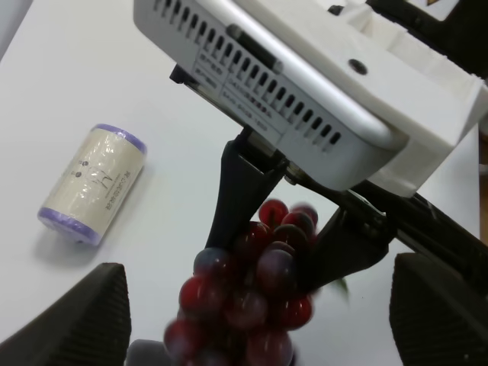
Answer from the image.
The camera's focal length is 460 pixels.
1. What is the distance that the fingertips are from the cream roll in inches?
~15 inches
